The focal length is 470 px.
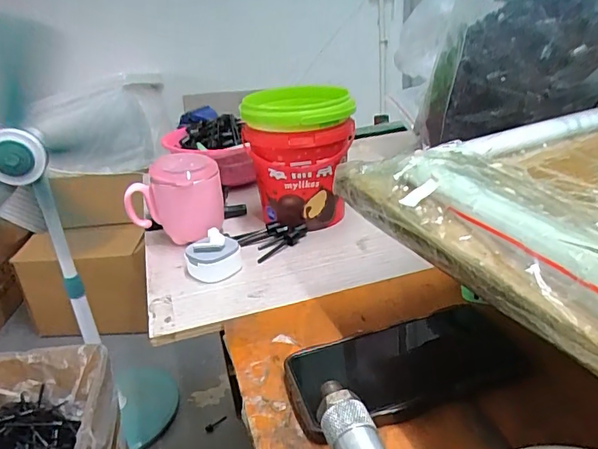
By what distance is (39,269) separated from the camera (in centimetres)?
156.6

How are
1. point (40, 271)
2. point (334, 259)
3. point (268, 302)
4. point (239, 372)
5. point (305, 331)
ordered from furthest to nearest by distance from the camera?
point (40, 271) > point (334, 259) > point (268, 302) > point (305, 331) > point (239, 372)

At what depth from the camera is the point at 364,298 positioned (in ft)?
1.426

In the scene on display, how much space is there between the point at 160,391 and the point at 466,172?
4.143 ft

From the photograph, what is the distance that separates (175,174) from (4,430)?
577 millimetres

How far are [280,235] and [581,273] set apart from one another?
393 mm

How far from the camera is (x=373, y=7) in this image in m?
1.695

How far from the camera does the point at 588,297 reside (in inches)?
7.13

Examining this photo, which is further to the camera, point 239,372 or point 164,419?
point 164,419

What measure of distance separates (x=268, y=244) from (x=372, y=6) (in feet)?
4.657

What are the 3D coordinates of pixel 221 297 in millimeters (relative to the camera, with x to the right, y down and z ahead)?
(-76, 72, 460)

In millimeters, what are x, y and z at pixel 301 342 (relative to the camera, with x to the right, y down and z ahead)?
(2, 98, 390)

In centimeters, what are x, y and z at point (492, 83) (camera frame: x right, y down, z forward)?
(17.1, -12.5, 41.4)

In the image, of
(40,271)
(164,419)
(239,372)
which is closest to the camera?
(239,372)

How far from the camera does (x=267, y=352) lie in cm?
38.0

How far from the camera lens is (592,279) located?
0.602ft

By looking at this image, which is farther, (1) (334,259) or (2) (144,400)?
(2) (144,400)

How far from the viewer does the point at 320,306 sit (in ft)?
1.400

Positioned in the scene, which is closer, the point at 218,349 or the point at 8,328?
the point at 218,349

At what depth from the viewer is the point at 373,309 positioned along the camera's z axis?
418 mm

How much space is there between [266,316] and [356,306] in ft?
0.271

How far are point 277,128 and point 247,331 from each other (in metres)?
0.224

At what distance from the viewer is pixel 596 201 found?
0.268 metres
